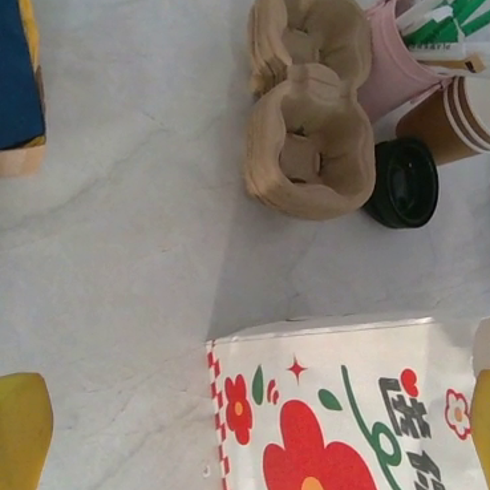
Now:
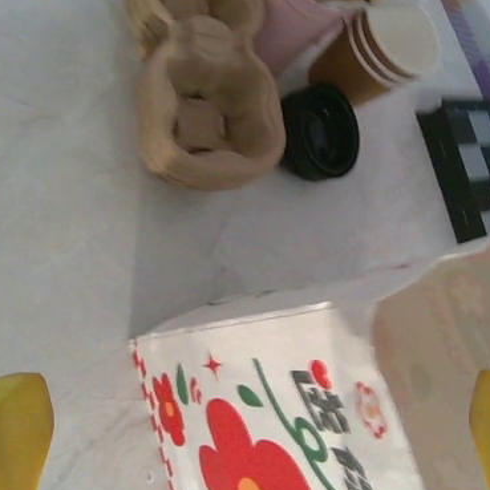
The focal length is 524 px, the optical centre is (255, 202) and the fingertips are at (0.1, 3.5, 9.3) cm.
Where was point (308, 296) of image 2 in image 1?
[404, 315]
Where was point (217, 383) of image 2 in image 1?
[297, 385]
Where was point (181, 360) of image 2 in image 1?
[262, 363]
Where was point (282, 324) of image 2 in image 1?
[378, 335]
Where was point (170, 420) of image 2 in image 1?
[238, 419]
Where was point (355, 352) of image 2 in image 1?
[453, 362]
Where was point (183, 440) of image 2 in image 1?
[248, 438]
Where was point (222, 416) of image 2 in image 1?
[297, 417]
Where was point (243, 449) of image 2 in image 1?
[314, 449]
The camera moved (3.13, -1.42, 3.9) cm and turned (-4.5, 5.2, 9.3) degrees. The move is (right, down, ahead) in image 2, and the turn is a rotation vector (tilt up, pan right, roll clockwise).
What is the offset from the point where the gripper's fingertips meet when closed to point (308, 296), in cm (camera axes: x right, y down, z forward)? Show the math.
Same point in image 1: (404, 315)
Lens distortion: small
Without the rotation = (404, 315) rotated by (4.5, -5.2, -9.3) degrees = (365, 250)
Parallax in x = 365 - 308 = 57 px
Pixels from centre = 365 - 255 = 110 px
Depth = (focal length * move right - pixels from centre * move ahead) / parallax = (524 * 3.13 - 110 * 3.9) / 57 = (1640.12 - 429) / 57 = 1211.12 / 57 = 21.2 cm
Right of the camera = (x - centre x) * depth / focal length = (308 - 255) * 21.2 / 524 = 2.1 cm
Down from the camera = (y - centre y) * depth / focal length = (296 - 202) * 21.2 / 524 = 3.8 cm
From the fingertips = (right, down, depth) - fingertips = (2.1, 3.8, 21.2) - (0.1, 3.5, 9.3) = (2.0, 0.3, 11.9) cm
Between the fingers? no
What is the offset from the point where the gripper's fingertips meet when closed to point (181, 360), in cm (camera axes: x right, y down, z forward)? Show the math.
Same point in image 1: (262, 363)
Lens distortion: small
Without the rotation = (262, 363) rotated by (4.5, -5.2, -9.3) degrees = (237, 320)
Parallax in x = 237 - 181 = 56 px
Pixels from centre = 237 - 255 = -18 px
Depth = (focal length * move right - pixels from centre * move ahead) / parallax = (524 * 3.13 - (-18) * 3.9) / 56 = (1640.12 - (-70.2)) / 56 = 1710.32 / 56 = 30.5 cm
Right of the camera = (x - centre x) * depth / focal length = (181 - 255) * 30.5 / 524 = -4.3 cm
Down from the camera = (y - centre y) * depth / focal length = (360 - 202) * 30.5 / 524 = 9.2 cm
From the fingertips = (right, down, depth) - fingertips = (-4.3, 9.2, 30.5) - (0.1, 3.5, 9.3) = (-4.4, 5.7, 21.2) cm
Between the fingers? no
